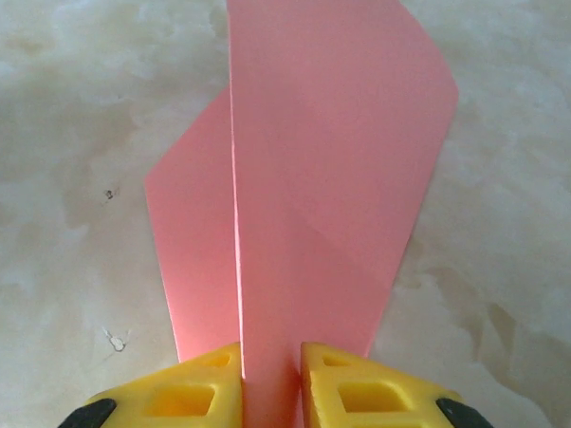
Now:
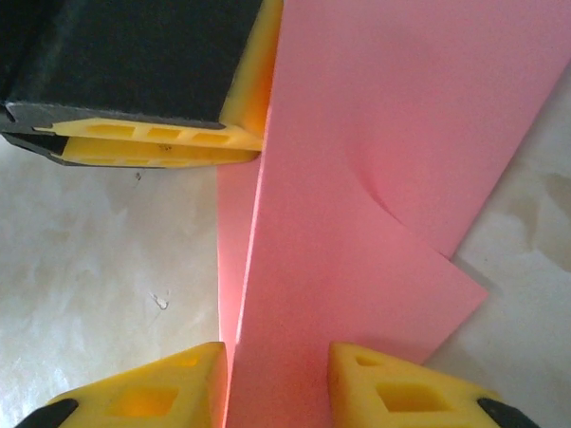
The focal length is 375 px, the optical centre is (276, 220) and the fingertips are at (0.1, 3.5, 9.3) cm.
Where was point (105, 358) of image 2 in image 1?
[24, 399]
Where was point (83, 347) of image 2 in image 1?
out of view
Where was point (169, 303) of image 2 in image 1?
[127, 345]
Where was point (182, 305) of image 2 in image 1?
[144, 350]
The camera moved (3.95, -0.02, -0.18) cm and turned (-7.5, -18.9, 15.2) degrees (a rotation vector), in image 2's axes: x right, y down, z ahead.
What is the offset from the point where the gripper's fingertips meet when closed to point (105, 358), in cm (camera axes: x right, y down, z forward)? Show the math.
Same point in image 1: (24, 399)
Lens distortion: small
Without the rotation = (24, 399) rotated by (7.5, 18.9, -15.2) degrees = (221, 359)
Disparity in x = 221 - 105 = 116 px
Pixels from centre = 221 - 276 = -55 px
Depth = (focal length * move right - pixels from centre * move ahead) / disparity = (375 * 3.95 - (-55) * (-0.18)) / 116 = (1481.25 - 9.9) / 116 = 1471.35 / 116 = 12.7 cm
Right of the camera = (x - centre x) * depth / focal length = (105 - 276) * 12.7 / 375 = -5.8 cm
Down from the camera = (y - centre y) * depth / focal length = (358 - 220) * 12.7 / 375 = 4.7 cm
Offset = (right, down, depth) - fingertips = (-5.8, 4.7, 12.7) - (0.1, 3.5, 9.3) = (-5.9, 1.2, 3.4) cm
Would closing now pinch that exact spot? no
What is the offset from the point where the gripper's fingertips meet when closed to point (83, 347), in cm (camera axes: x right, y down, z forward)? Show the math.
Same point in image 1: out of view, so can't triangulate
Estimated depth ~ 13.3 cm
Right of the camera = (x - centre x) * depth / focal length = (83 - 276) * 13.3 / 375 = -6.8 cm
Down from the camera = (y - centre y) * depth / focal length = (347 - 220) * 13.3 / 375 = 4.5 cm
Offset = (right, down, depth) - fingertips = (-6.8, 4.5, 13.3) - (0.1, 3.5, 9.3) = (-6.9, 1.0, 4.0) cm
Would closing now pinch that exact spot? no
